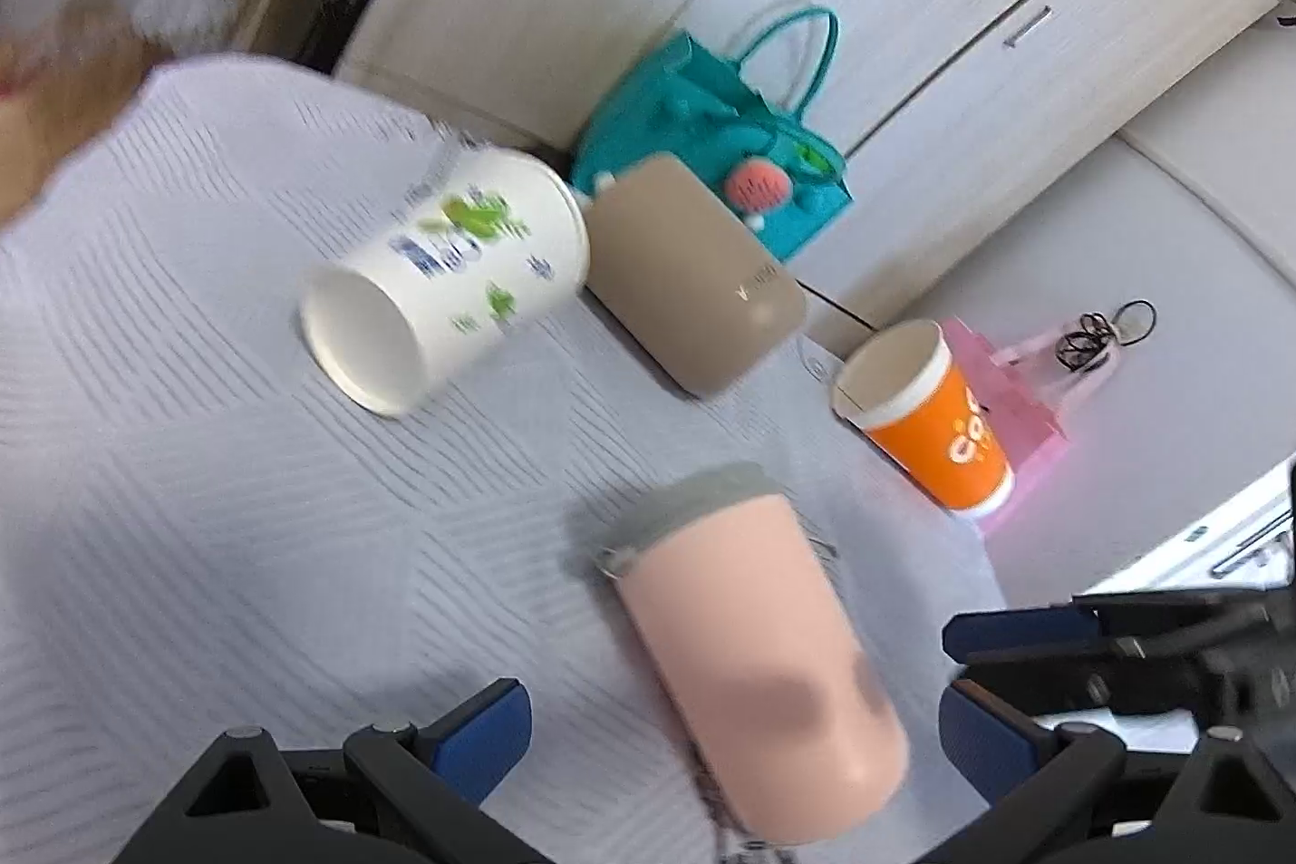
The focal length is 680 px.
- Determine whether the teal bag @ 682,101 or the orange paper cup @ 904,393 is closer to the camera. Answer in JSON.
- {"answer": "orange paper cup"}
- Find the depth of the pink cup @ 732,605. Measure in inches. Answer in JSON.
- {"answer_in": 7.2}
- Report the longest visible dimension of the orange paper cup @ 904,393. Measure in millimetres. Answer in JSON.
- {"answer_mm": 138}
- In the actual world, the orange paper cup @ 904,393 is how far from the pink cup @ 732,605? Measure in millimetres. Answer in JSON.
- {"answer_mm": 256}
